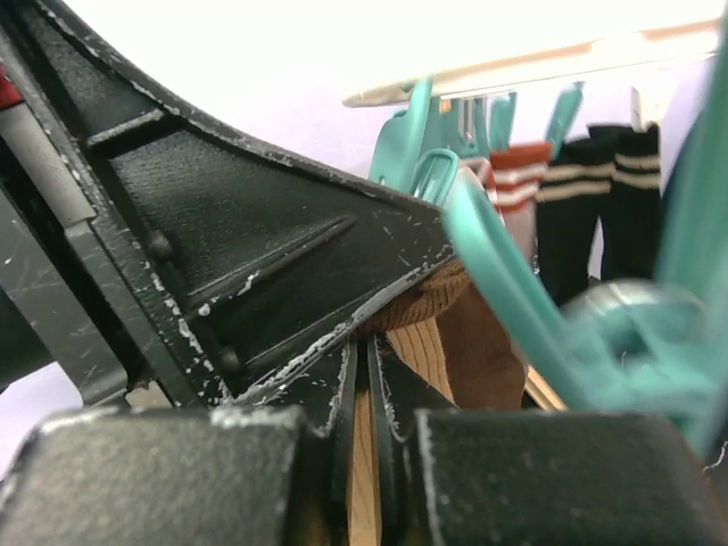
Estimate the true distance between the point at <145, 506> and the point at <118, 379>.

8.5 centimetres

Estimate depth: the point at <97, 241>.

9.7 centimetres

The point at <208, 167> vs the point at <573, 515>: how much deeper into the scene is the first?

7.7 centimetres

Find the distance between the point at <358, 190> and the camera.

11.7 centimetres

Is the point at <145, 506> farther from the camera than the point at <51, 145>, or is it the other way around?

The point at <51, 145>

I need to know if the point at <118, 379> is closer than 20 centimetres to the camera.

Yes

